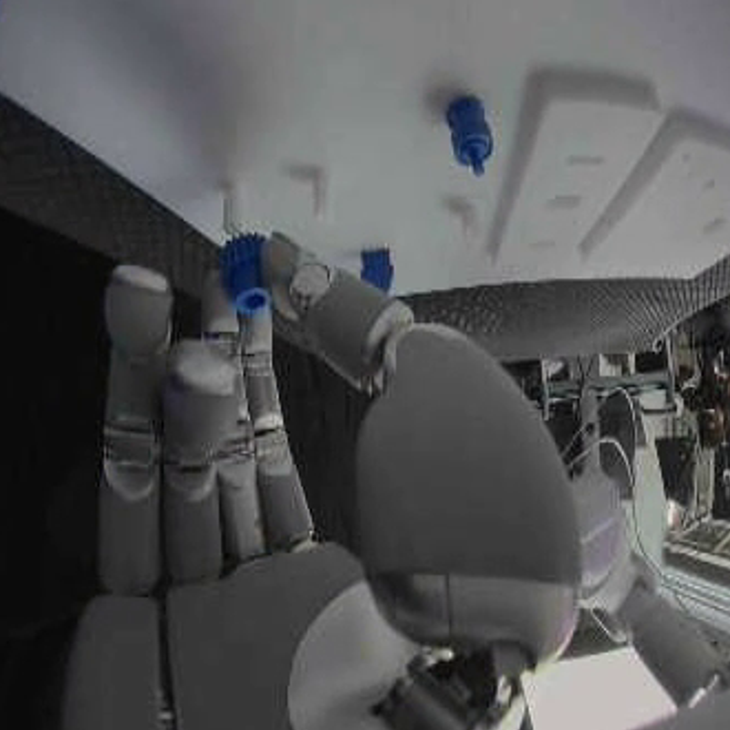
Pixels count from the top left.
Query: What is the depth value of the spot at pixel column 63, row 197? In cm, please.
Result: 9.0 cm
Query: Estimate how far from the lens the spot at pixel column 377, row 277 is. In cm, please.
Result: 18.4 cm
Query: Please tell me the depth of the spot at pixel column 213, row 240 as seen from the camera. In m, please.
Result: 0.159 m
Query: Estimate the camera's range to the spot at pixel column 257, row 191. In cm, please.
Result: 12.6 cm
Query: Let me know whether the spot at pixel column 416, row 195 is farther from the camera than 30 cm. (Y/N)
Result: N
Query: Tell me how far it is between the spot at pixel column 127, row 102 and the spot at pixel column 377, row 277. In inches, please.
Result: 5.9 in
